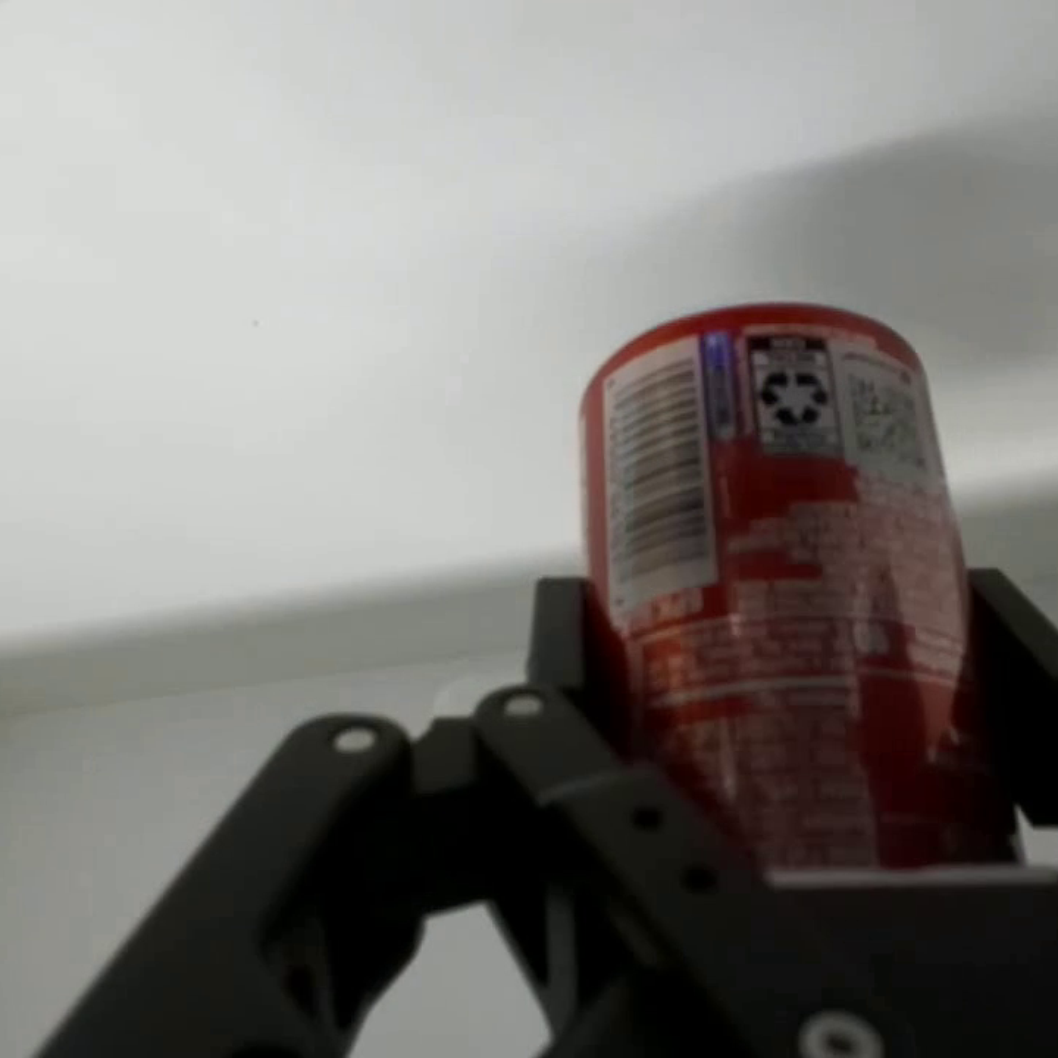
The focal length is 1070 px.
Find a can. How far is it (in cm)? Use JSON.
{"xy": [769, 512], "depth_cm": 13.9}
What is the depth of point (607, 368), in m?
0.164
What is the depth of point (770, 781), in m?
0.124
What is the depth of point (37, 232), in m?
0.225
